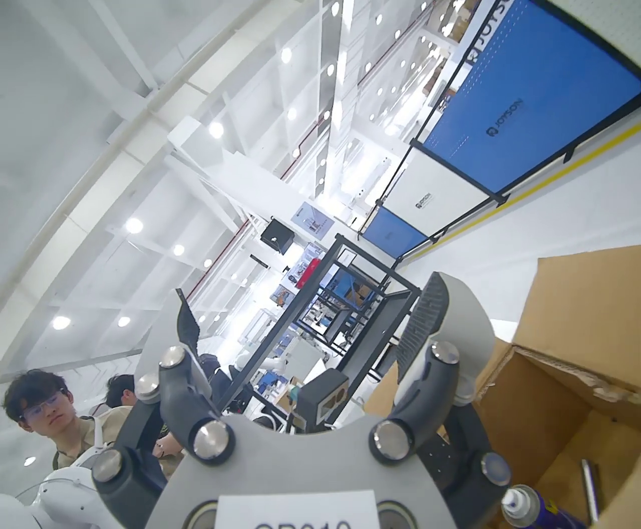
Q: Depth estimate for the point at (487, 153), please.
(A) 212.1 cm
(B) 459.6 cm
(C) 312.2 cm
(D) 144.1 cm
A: A
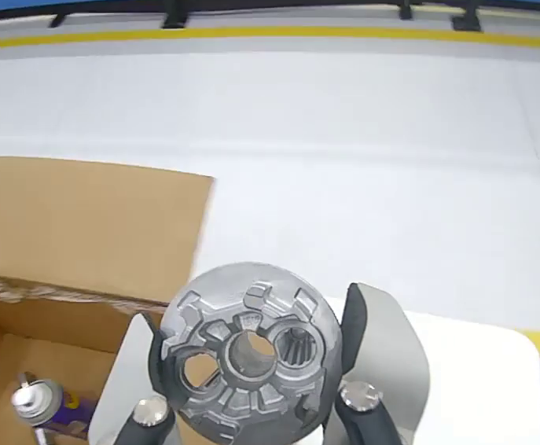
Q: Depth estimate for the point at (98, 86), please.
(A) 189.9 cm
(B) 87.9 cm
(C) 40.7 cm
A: A
